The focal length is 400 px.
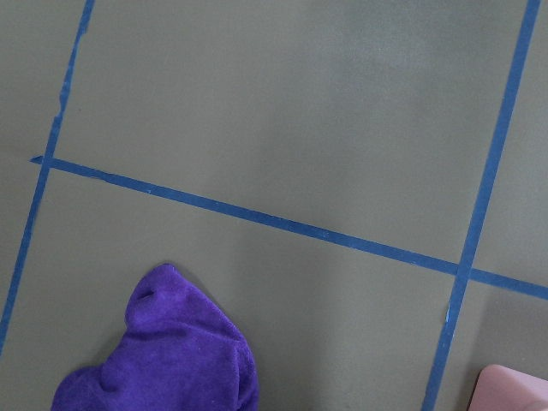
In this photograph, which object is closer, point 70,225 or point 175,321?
point 175,321

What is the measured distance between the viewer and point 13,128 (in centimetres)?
40.1

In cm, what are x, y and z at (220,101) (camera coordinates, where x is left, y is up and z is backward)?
(5.1, 9.6, -37.1)

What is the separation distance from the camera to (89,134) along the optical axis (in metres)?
0.389

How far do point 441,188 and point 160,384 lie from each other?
28.9cm

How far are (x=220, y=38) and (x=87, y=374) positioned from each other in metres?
0.322

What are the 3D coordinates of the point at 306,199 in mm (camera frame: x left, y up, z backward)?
(-29, 5, -356)

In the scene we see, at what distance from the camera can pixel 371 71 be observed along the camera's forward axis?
1.151 feet

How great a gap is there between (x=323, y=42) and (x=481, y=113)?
0.494 feet

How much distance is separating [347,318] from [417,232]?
0.316ft

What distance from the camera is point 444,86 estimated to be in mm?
341

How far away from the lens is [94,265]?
1.260 ft

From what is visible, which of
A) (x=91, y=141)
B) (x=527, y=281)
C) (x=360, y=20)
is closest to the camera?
(x=527, y=281)

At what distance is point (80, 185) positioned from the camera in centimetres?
38.9

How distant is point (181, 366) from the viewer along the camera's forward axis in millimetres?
337

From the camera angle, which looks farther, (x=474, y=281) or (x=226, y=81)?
(x=226, y=81)

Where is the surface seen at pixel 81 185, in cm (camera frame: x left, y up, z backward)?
(19.0, 1.9, -38.8)

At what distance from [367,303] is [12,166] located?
0.373 metres

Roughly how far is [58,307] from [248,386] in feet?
0.664

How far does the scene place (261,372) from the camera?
1.175 ft

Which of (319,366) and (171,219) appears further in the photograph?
(171,219)

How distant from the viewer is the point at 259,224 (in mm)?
362

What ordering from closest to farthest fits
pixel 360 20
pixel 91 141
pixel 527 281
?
pixel 527 281, pixel 360 20, pixel 91 141
